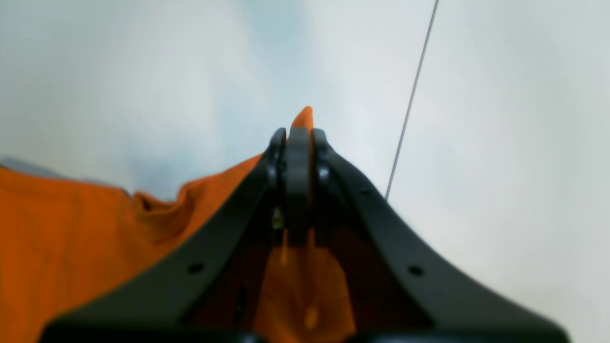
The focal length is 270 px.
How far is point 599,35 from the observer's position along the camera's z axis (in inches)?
5.79

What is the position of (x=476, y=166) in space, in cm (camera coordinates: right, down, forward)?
(9.6, -0.3, 15.2)

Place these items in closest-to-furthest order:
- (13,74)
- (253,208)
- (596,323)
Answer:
(253,208), (596,323), (13,74)

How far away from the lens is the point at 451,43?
0.157 metres

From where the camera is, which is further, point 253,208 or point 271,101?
point 271,101

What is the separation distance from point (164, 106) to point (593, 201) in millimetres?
257

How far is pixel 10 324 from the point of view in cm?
18.0

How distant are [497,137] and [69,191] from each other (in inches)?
10.65

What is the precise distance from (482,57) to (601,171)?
88mm

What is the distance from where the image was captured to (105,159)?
0.183m

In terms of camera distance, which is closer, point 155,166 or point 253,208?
point 253,208

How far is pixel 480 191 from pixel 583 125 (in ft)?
0.214

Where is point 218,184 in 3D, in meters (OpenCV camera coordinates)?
(-0.054, 0.008, 0.170)

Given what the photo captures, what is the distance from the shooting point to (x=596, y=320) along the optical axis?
0.140 meters

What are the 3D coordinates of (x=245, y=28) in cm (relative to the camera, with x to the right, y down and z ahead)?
(-3.8, -9.1, 17.3)

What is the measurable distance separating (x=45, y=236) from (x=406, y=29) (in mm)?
270

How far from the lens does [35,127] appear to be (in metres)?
0.191

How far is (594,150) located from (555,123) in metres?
0.025

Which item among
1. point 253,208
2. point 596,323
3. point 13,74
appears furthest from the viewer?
point 13,74

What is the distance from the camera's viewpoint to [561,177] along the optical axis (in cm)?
14.6

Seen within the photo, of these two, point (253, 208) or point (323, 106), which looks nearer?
point (253, 208)

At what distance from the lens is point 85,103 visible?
0.614ft

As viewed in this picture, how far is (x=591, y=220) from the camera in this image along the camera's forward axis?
0.143m
